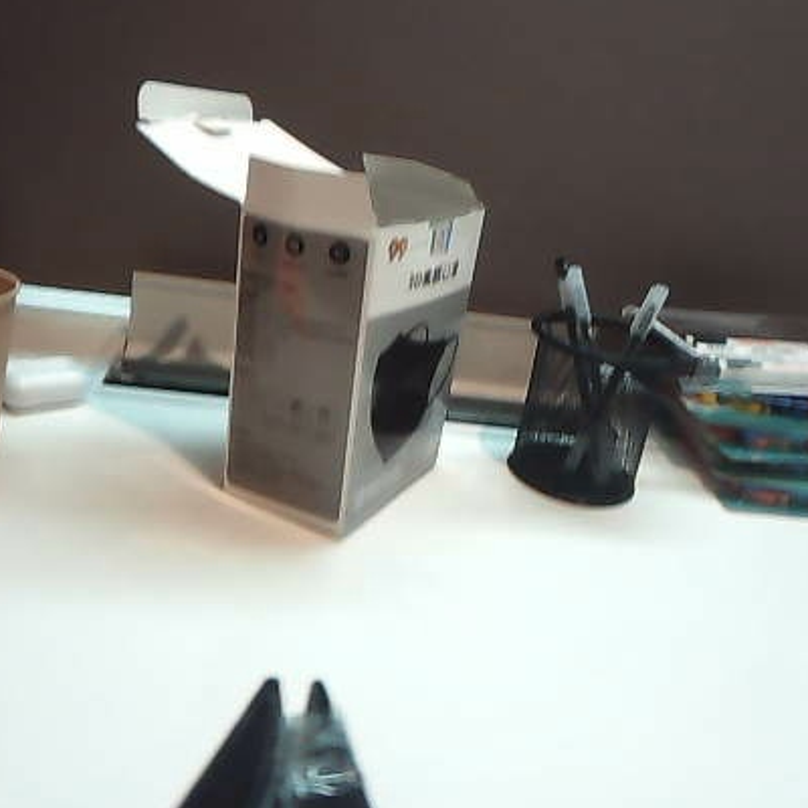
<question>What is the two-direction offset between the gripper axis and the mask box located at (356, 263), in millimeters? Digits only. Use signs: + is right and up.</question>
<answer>[-6, -100]</answer>
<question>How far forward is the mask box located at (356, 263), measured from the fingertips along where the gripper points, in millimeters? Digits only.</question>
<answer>344</answer>
